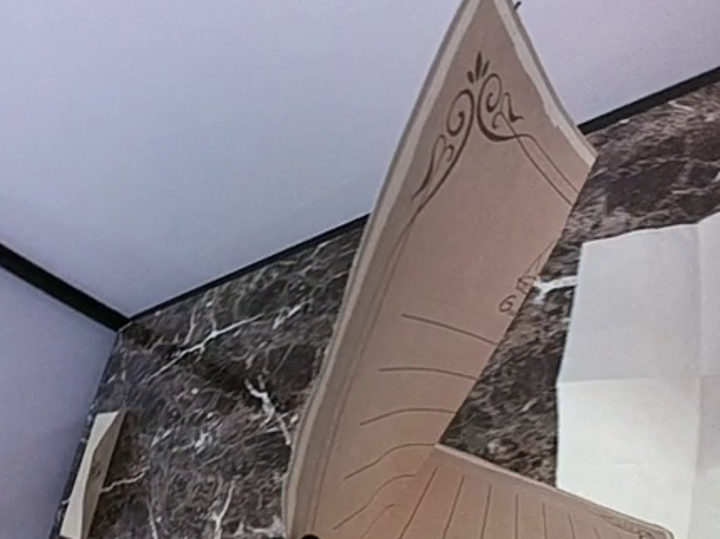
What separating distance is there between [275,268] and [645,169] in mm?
466

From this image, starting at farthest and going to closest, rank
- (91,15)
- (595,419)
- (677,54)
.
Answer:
(91,15), (677,54), (595,419)

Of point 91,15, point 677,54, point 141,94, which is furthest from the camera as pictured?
point 141,94

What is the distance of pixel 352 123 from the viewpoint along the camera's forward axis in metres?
0.563

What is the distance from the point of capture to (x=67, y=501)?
2.656 ft

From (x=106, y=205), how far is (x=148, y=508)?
416 mm

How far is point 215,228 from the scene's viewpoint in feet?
2.456

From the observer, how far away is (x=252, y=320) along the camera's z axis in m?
0.704

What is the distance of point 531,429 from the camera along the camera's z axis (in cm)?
38.4

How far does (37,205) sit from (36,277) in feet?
0.757

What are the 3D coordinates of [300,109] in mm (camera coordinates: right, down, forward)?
(-58, -160, 556)

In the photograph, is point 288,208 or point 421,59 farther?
point 288,208

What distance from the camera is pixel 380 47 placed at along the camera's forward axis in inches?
18.98

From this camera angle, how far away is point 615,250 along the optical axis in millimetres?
408

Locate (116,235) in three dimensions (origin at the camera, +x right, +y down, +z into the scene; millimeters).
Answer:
(-366, -52, 810)

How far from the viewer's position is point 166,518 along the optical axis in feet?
1.997

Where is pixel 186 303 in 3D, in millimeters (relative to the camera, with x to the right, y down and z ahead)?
(-266, 53, 855)

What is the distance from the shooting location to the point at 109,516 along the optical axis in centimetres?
69.7

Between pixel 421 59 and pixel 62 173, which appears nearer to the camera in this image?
pixel 421 59

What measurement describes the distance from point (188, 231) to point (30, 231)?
316mm

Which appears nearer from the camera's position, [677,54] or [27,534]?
[677,54]

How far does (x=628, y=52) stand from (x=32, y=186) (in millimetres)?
771

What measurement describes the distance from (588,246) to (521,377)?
0.115m
